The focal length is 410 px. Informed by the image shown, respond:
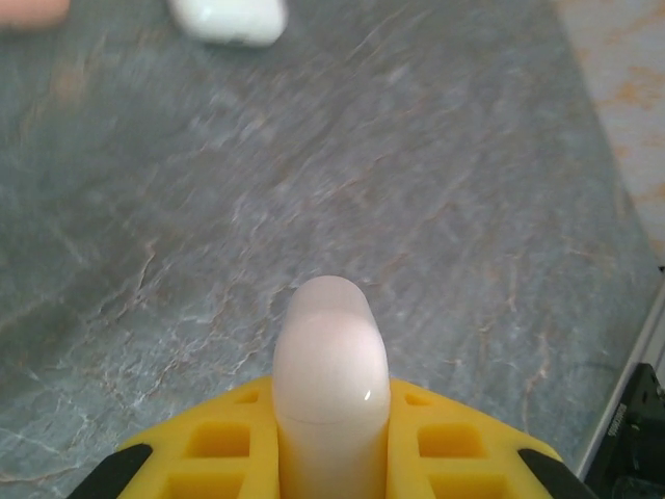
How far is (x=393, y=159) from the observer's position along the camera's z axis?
0.27 m

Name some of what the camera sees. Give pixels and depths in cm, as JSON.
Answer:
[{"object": "closed white charging case", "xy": [330, 364], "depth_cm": 6.9}]

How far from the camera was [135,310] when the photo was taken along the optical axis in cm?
16.2

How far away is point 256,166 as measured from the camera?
0.21 m

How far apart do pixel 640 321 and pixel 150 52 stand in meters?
0.54

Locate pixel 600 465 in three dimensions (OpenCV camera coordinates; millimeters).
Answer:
(230, 181, 342)

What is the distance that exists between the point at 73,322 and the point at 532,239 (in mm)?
342

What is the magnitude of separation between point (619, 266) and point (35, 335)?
1.741ft

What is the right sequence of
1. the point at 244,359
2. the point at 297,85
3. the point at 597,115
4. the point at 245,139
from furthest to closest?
the point at 597,115
the point at 297,85
the point at 245,139
the point at 244,359

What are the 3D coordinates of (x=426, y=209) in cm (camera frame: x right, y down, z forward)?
(6.7, -2.8, 27.8)

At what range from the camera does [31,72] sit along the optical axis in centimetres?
15.7

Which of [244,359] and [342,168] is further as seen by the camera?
[342,168]

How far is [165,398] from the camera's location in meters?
0.16

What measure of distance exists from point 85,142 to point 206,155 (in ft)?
0.16

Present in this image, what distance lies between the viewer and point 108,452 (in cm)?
14.8

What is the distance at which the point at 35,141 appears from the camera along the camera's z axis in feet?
0.50

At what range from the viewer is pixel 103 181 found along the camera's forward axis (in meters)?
0.16

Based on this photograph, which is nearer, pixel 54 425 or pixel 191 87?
pixel 54 425
